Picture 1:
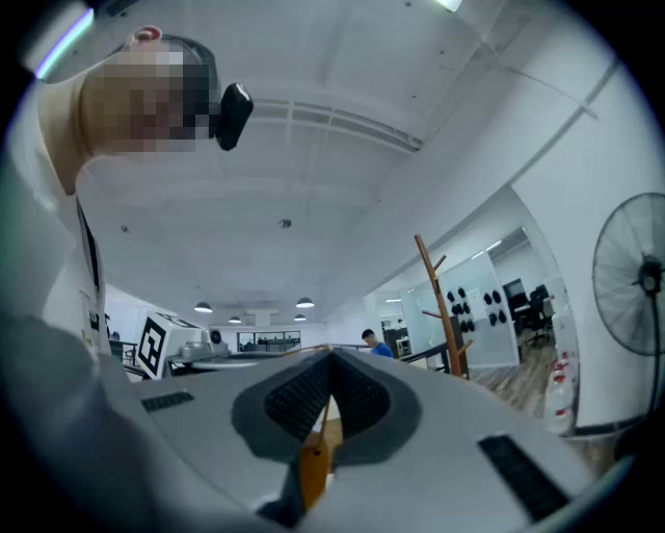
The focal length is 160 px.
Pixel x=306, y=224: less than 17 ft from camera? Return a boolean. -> True
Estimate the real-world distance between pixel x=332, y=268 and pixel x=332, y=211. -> 7.5 ft
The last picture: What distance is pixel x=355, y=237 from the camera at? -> 12.5 ft
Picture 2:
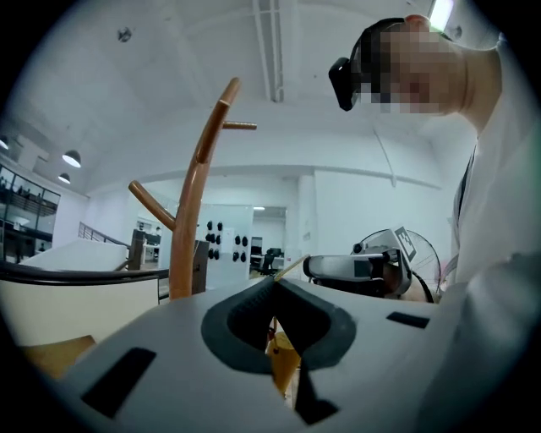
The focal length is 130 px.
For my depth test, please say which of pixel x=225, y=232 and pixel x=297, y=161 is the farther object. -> Pixel x=225, y=232
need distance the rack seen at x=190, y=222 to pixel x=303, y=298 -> 0.6 ft
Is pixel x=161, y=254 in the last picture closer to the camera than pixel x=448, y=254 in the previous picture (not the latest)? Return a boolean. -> True
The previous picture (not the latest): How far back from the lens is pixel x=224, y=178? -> 6.6 ft
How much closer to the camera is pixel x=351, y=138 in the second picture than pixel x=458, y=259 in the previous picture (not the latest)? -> 5.7 ft
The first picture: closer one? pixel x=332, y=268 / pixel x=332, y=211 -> Pixel x=332, y=211
